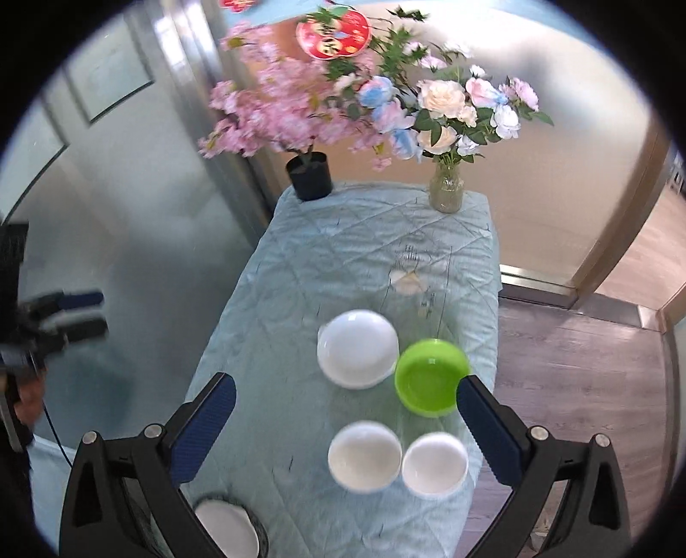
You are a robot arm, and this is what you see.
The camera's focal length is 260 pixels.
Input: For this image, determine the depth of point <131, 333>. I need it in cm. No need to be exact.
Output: The distance between the lens and point <131, 333> is 64 cm.
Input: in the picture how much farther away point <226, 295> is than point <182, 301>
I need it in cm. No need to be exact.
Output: Point <226, 295> sits deeper in the scene than point <182, 301>, by 22 cm.
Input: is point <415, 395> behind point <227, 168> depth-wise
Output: No
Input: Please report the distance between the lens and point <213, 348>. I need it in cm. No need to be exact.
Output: By my estimate, point <213, 348> is 52 cm from the camera.
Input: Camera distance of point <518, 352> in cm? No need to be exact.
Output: The camera is separated from point <518, 352> by 88 cm.
